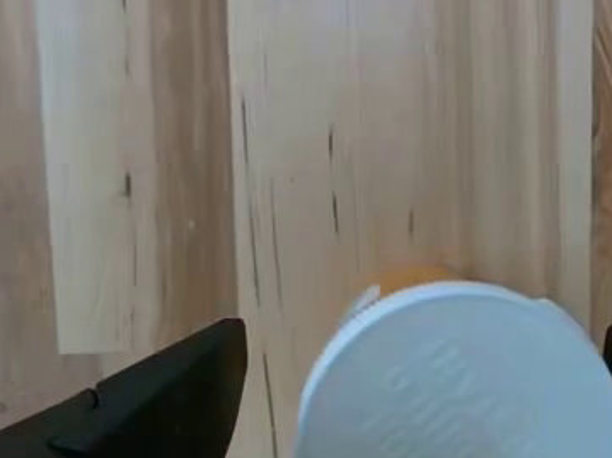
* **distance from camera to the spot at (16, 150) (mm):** 140
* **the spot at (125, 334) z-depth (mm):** 139
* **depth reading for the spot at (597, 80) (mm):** 128
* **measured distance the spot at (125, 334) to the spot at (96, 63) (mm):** 64
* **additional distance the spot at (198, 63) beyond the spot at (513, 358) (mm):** 67
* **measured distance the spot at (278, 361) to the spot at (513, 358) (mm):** 76
